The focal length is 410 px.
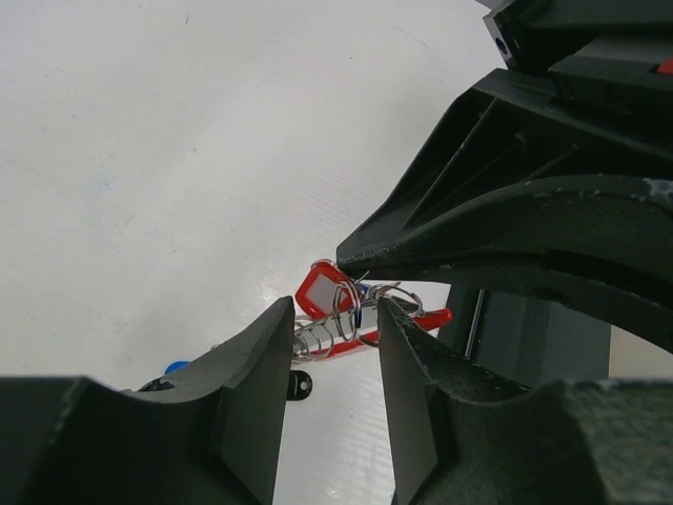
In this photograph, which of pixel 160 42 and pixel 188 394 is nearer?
pixel 188 394

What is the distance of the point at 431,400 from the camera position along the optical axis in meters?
0.07

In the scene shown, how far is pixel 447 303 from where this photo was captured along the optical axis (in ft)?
1.22

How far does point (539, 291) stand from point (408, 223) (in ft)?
0.15

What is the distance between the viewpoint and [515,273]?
113 millimetres

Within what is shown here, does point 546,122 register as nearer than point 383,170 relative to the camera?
Yes

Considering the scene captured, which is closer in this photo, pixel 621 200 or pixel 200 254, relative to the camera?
pixel 621 200

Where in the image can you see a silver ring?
(347, 309)

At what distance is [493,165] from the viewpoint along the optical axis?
0.424 feet

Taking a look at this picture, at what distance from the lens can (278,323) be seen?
116 mm

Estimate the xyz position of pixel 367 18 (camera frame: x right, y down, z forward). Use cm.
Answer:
(3.4, -28.9, 49.2)

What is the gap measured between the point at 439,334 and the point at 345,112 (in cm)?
24.0

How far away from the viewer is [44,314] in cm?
28.1

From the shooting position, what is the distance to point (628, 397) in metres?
0.03

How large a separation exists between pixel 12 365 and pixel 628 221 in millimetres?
334

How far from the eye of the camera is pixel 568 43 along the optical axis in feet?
0.36

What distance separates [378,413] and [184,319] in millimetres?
162

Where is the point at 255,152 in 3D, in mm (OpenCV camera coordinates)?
(-77, -98, 377)

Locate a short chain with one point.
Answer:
(313, 339)
